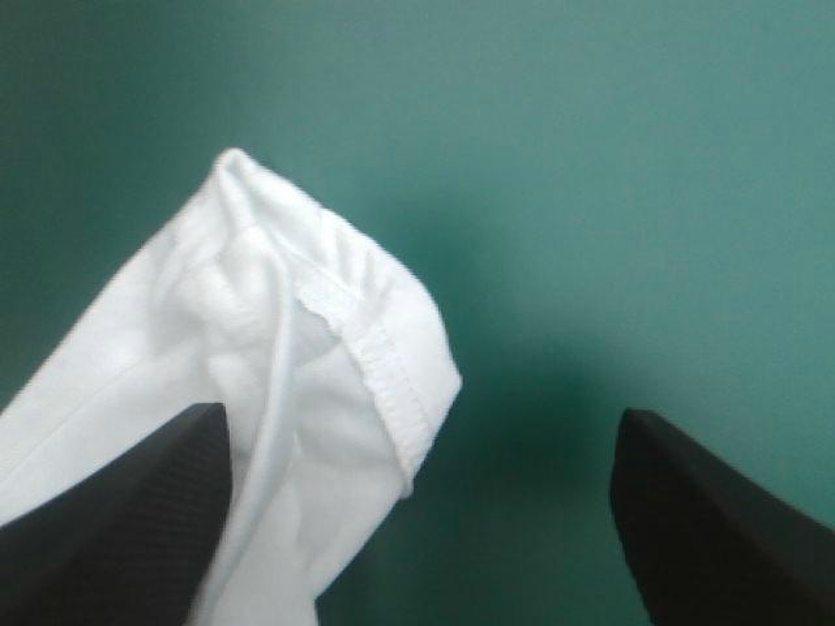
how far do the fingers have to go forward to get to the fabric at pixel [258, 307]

In the pointing direction, the distance still to close between the jaws and the fabric at pixel [258, 307] is 0.8 in.

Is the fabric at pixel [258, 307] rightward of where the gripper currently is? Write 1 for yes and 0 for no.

0

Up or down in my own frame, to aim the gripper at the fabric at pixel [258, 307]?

For pointing at the fabric at pixel [258, 307], the required vertical shift in the tool frame is up.

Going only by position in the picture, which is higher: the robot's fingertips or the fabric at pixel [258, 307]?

In the picture, the fabric at pixel [258, 307] appears higher than the robot's fingertips.

